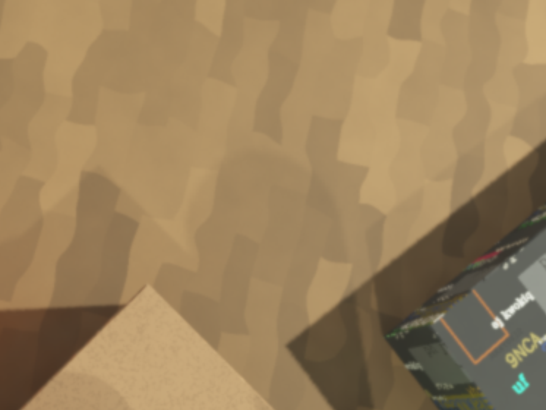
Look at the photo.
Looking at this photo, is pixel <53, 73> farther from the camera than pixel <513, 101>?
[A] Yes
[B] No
B

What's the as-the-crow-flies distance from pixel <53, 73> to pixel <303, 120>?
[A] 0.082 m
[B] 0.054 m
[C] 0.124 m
C

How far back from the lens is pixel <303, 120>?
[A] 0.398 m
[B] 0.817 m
A

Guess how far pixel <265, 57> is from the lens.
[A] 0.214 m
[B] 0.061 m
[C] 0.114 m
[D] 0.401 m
D

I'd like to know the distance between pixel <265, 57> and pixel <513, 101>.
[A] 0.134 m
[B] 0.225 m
A

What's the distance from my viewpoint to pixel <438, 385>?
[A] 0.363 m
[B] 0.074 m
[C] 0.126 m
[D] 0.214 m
A

